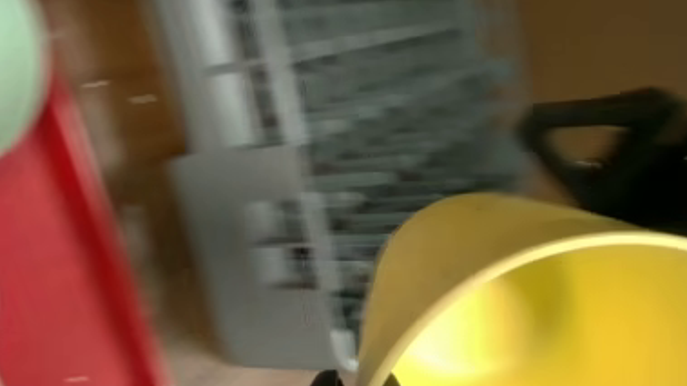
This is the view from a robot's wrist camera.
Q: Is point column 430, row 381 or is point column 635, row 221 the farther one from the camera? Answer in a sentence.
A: The farther one is point column 635, row 221.
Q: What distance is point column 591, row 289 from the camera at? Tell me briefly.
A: 13.0 centimetres.
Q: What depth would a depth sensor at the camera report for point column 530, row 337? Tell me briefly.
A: About 14.4 centimetres from the camera.
